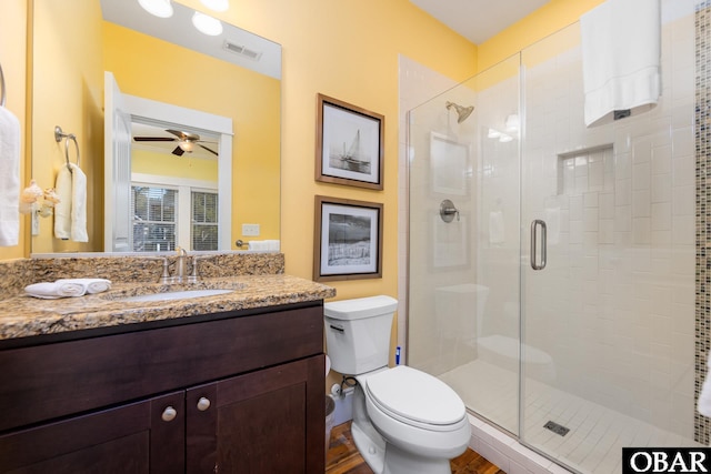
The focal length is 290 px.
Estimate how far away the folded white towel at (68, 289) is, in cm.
83.4
